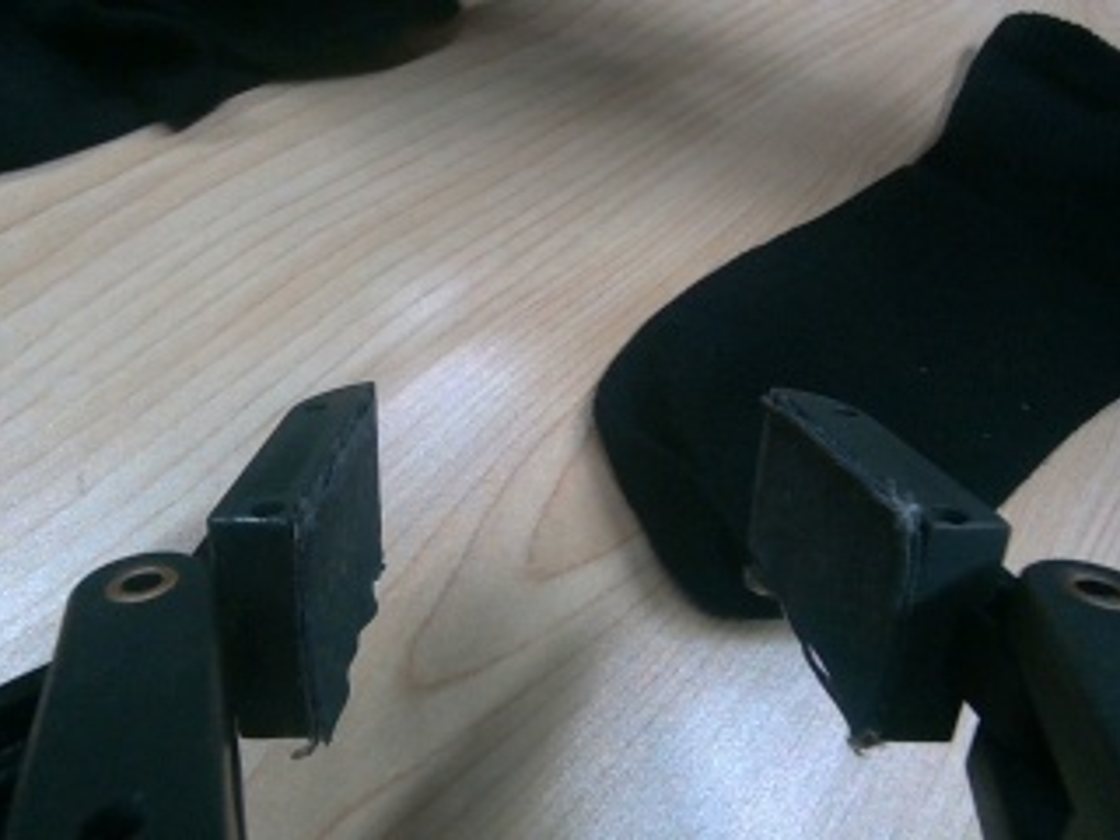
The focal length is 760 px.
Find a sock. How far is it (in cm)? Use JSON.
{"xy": [971, 306], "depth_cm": 18.8}
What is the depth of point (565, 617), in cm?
12.9
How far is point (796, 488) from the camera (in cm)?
8.9
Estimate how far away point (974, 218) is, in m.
0.207
